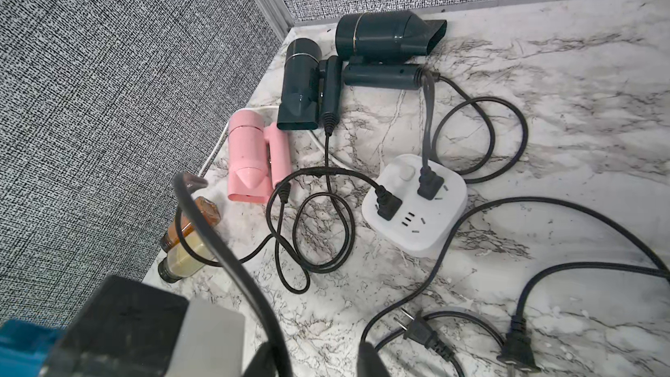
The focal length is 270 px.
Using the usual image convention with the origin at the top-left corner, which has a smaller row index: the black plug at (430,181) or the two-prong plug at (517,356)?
The black plug
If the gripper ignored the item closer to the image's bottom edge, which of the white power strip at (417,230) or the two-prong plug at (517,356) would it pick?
The white power strip
